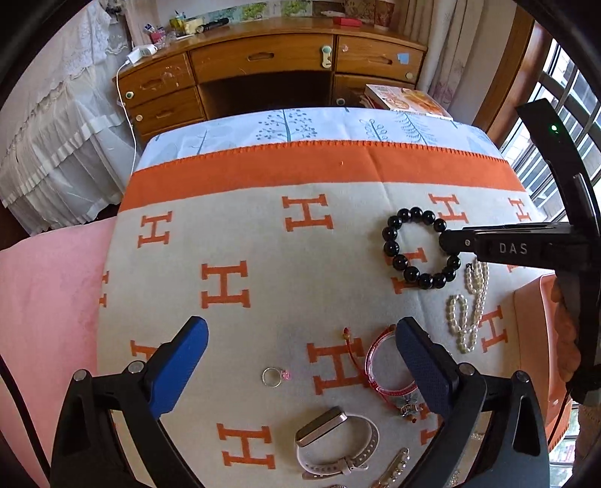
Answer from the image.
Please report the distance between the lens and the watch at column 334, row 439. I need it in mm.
143 millimeters.
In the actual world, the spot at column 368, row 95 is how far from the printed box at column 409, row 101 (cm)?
13 centimeters.
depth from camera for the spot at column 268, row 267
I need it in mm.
207 millimeters.
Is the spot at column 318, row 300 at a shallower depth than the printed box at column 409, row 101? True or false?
True.
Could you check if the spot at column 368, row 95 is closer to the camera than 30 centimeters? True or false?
False.
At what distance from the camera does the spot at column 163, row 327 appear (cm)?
18 centimeters.
